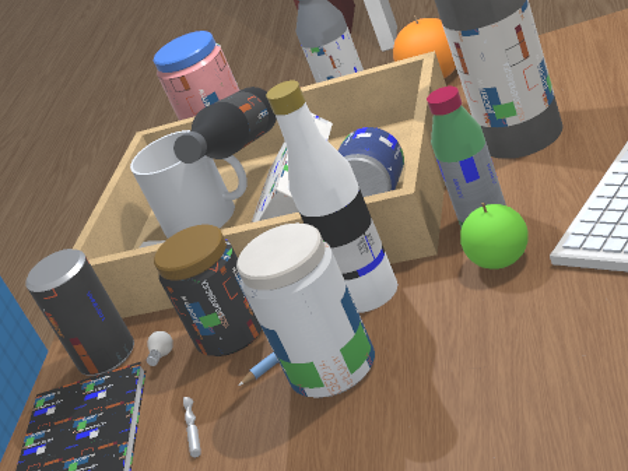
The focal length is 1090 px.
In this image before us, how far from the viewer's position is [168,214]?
1.254 metres

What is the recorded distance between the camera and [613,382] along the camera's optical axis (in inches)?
33.61

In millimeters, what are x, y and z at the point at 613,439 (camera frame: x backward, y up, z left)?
(-807, -149, -218)

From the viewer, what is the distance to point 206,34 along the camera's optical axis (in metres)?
1.387

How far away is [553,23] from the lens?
2823 mm

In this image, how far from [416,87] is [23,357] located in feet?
2.616

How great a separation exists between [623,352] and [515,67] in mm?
356

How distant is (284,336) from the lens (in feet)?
3.015

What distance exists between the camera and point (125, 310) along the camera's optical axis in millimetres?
1185

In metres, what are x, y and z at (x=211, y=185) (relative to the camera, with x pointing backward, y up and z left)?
(-1.255, 0.058, 0.118)

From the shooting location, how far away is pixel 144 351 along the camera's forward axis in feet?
3.680

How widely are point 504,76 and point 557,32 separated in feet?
0.964

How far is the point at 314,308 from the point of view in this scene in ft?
2.964

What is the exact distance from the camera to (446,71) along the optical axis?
1.355 metres

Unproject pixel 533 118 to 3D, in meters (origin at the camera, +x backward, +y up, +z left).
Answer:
(-1.146, 0.122, -0.227)
